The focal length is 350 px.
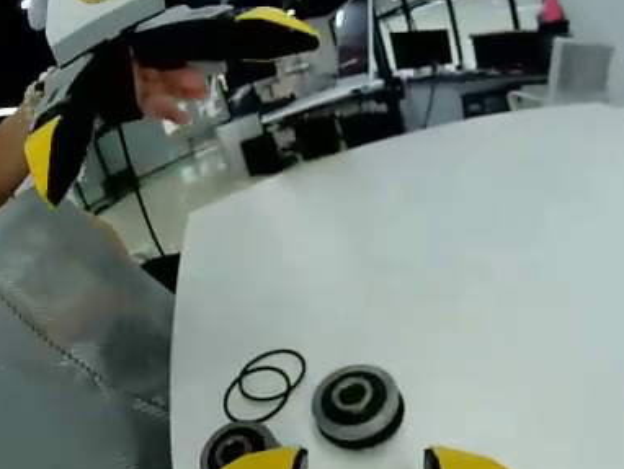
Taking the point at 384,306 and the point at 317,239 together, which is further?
the point at 317,239

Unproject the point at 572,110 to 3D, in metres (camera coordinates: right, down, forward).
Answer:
(0.653, -0.355, 0.671)

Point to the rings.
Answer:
(265, 383)

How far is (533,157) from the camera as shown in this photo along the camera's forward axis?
15.95 inches

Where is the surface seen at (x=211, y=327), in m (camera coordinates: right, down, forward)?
(-0.082, 0.072, 0.263)

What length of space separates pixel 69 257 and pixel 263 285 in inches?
7.29

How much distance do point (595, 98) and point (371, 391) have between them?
5.945 feet

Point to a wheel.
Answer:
[358, 407]

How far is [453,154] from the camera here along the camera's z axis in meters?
0.483

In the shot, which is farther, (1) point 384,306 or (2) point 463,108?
(2) point 463,108

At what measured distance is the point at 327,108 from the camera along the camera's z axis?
69.6cm

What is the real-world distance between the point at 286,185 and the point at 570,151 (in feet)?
1.478

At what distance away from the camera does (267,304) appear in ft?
0.881

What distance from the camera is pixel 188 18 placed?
0.529ft

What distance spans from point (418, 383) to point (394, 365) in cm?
2.0

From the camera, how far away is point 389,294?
234 millimetres

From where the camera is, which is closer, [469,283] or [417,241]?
[469,283]

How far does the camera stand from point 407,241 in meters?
0.293

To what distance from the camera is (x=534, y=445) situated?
0.346 feet
